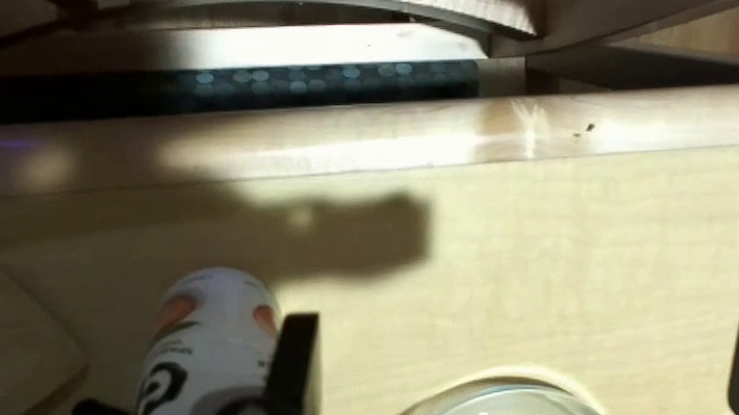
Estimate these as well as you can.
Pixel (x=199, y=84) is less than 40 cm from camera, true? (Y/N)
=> N
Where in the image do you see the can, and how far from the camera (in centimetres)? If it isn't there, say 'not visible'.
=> (x=214, y=337), 27.4 cm
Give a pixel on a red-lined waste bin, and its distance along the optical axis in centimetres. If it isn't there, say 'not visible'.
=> not visible
